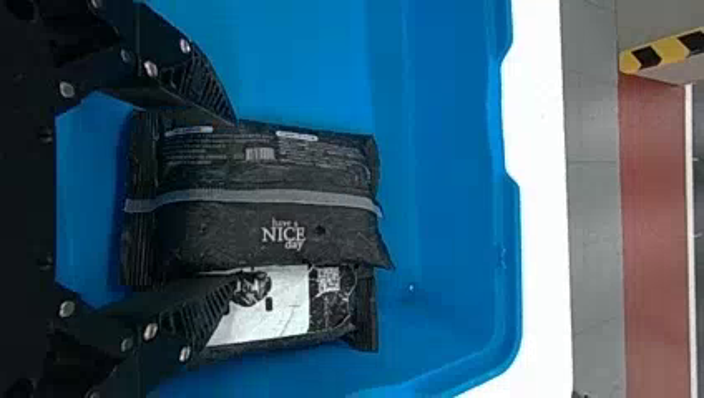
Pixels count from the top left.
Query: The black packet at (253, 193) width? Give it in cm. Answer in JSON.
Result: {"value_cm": 7.7}
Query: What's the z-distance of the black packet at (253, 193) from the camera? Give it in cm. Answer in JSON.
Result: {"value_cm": 18.2}
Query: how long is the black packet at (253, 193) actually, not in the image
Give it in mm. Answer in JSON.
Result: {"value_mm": 134}
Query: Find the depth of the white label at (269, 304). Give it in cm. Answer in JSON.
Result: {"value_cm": 19.1}
